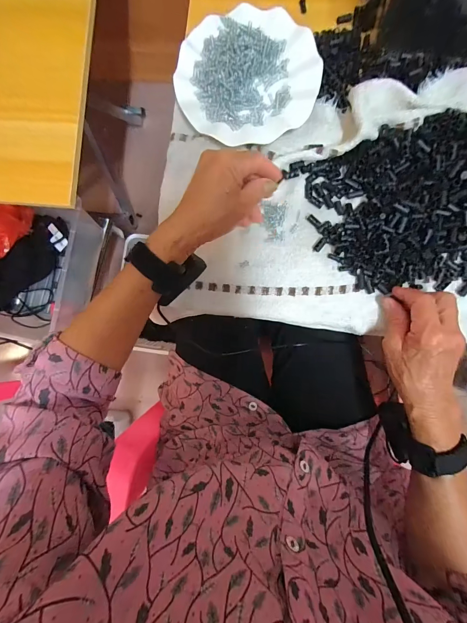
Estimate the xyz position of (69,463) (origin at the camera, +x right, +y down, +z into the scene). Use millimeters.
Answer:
(-129, 119, 235)

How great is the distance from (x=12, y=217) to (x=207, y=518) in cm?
66.7

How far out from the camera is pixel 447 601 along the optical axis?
29.2cm

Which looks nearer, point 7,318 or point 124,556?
point 124,556

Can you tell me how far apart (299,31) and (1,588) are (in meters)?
0.590

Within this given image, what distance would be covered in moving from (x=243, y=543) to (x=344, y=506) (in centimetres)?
12.9

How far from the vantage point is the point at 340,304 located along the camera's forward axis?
0.378 metres

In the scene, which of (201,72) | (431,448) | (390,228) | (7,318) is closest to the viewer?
(431,448)

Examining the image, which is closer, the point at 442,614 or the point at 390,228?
the point at 442,614

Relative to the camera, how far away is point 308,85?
0.369 metres

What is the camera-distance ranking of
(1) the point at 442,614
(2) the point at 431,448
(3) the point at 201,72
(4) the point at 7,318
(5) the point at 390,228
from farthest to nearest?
(4) the point at 7,318, (3) the point at 201,72, (5) the point at 390,228, (2) the point at 431,448, (1) the point at 442,614

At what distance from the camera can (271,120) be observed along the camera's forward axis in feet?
1.240

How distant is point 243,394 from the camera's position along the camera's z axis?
0.458 meters

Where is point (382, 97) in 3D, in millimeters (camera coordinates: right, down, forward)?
(179, -257, 348)

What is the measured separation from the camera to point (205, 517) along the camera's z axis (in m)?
0.251

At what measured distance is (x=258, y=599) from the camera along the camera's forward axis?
194 millimetres

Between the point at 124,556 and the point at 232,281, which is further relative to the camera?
the point at 232,281

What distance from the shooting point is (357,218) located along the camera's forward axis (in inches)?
14.19

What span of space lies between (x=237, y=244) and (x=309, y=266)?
0.098 meters

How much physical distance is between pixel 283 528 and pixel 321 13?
0.612 m

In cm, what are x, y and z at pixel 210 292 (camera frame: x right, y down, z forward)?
(-3.0, -2.6, 39.1)

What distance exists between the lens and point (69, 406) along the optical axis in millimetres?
274

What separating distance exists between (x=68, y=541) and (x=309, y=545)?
0.196 m
